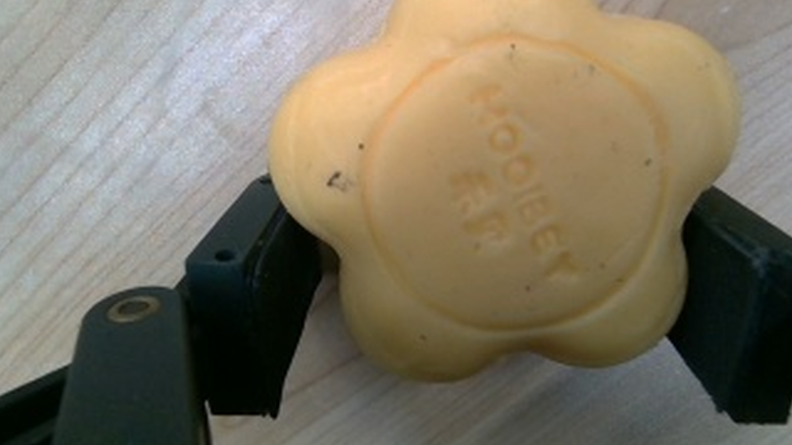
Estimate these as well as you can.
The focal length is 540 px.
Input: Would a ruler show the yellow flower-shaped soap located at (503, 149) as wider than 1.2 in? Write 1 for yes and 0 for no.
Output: 1
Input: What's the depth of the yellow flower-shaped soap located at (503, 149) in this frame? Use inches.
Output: 2.3 in
